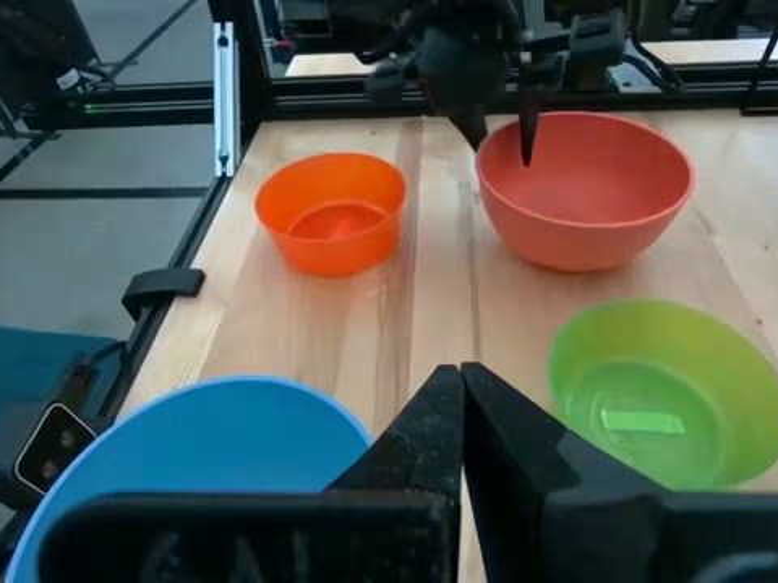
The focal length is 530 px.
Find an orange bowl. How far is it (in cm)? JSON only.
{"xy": [584, 208], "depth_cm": 41.8}
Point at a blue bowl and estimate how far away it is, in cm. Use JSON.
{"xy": [245, 434], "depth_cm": 26.2}
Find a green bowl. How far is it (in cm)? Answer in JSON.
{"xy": [666, 387], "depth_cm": 31.1}
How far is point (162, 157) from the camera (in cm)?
217.8
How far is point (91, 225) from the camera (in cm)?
185.4
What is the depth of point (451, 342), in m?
0.347
